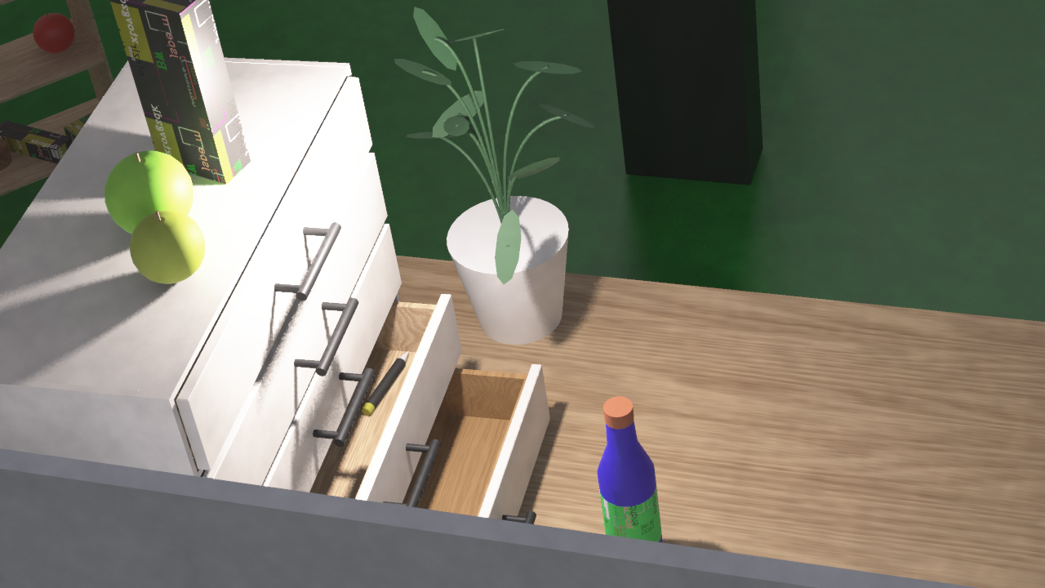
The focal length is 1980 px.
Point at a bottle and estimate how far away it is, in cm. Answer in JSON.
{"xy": [627, 478], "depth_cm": 203.6}
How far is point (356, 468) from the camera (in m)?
2.158
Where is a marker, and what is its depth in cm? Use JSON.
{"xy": [384, 385], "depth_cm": 223.6}
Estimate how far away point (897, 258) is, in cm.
348.5
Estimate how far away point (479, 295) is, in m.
2.385
